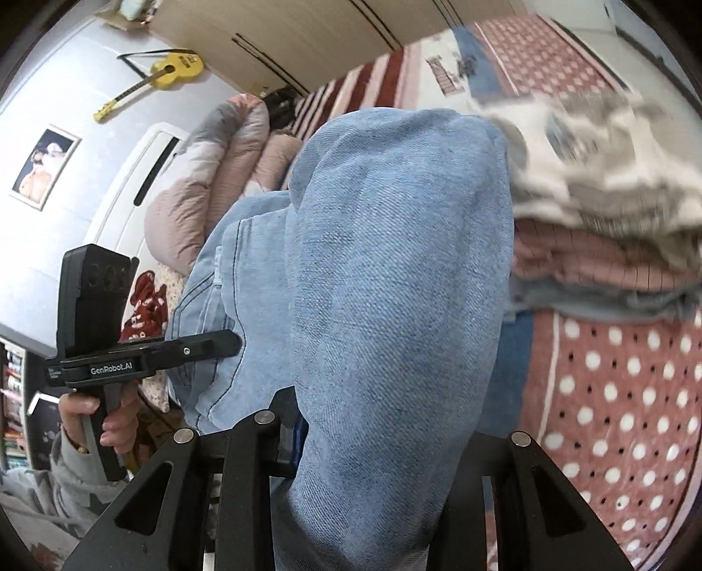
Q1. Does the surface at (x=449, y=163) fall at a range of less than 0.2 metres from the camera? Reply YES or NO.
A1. YES

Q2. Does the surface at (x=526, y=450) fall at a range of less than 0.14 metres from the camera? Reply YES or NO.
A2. YES

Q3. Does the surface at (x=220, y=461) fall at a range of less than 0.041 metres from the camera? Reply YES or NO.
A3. NO

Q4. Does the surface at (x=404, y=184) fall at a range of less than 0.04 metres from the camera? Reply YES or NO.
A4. NO

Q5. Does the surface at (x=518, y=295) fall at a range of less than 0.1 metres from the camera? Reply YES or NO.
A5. NO

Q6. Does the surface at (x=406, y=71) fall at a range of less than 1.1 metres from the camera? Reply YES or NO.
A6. YES

